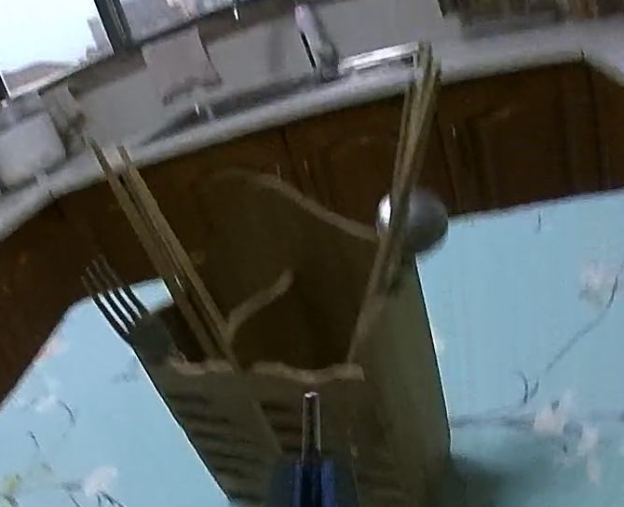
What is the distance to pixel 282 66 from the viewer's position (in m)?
1.793

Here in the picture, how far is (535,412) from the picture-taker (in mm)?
335

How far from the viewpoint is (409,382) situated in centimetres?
26.6

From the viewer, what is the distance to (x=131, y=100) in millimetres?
1955

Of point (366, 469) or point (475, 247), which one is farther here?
point (475, 247)

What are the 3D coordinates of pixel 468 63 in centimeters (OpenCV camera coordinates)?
(34.2, -42.7, 119.5)

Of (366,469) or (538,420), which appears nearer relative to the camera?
(366,469)

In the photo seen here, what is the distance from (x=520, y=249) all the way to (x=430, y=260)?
0.087 m

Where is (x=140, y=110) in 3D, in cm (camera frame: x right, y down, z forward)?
(-61.1, -52.7, 196.3)

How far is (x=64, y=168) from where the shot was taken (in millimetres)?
1757

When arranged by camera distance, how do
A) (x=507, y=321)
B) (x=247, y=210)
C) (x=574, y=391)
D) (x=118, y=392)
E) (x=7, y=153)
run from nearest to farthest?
(x=247, y=210) < (x=574, y=391) < (x=507, y=321) < (x=118, y=392) < (x=7, y=153)

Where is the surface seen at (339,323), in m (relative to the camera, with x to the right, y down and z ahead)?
(0.015, 0.038, 0.310)

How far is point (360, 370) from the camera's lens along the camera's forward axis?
24.1 centimetres

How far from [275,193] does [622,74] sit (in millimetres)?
799

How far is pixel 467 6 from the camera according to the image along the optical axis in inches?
56.62

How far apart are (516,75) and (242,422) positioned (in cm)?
109.4

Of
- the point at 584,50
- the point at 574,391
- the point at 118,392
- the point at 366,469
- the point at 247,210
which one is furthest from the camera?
the point at 584,50

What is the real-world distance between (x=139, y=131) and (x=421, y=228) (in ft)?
5.966

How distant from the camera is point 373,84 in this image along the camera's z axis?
1.245 meters

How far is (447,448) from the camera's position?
1.050 ft

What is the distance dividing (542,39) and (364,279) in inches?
47.95

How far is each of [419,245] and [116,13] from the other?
2.091 metres

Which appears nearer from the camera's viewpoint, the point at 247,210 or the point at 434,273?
the point at 247,210
